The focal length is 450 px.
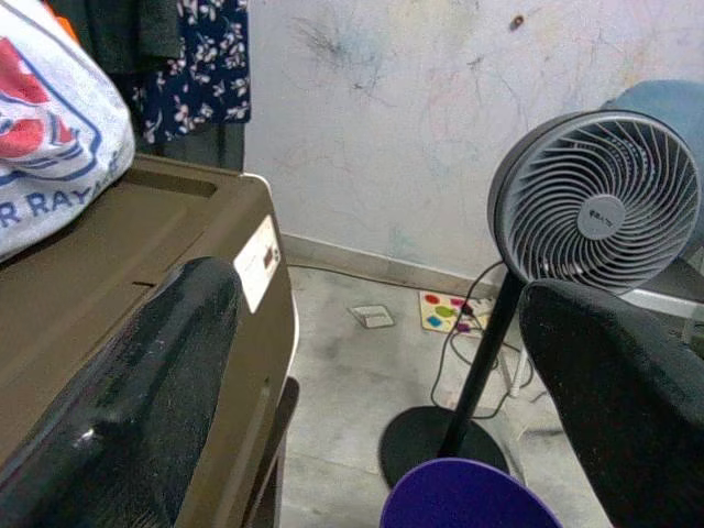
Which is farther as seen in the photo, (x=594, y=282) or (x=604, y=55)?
(x=604, y=55)

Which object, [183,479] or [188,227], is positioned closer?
[183,479]

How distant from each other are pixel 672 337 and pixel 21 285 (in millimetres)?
321

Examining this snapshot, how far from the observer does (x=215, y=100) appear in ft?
3.585

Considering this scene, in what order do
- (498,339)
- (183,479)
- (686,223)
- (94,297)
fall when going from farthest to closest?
1. (498,339)
2. (686,223)
3. (94,297)
4. (183,479)

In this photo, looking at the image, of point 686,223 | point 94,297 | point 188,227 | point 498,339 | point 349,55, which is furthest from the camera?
point 349,55

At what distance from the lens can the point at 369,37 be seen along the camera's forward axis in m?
1.245

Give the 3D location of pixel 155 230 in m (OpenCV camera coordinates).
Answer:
(-0.152, -0.026, 0.341)

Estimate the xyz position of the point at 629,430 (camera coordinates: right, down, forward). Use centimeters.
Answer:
(4.1, 2.5, 6.7)

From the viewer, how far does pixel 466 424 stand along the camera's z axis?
3.014 ft

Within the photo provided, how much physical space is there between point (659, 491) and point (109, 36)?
931 mm

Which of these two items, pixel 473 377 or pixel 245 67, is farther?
pixel 245 67

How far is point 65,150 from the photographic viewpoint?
0.279 metres

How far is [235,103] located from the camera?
3.714ft

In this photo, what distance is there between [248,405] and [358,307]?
3.412ft

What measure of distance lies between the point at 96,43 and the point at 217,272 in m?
0.869

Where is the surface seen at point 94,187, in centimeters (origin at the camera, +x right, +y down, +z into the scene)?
(-18.6, -5.5, 31.8)

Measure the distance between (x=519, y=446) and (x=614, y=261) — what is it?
63.2 cm

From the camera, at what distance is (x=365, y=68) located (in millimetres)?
1282

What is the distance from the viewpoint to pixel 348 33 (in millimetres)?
1248

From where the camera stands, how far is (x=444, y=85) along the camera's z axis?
1270 mm

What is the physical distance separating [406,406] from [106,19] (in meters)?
1.000

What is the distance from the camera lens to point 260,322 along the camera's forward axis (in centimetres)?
38.8
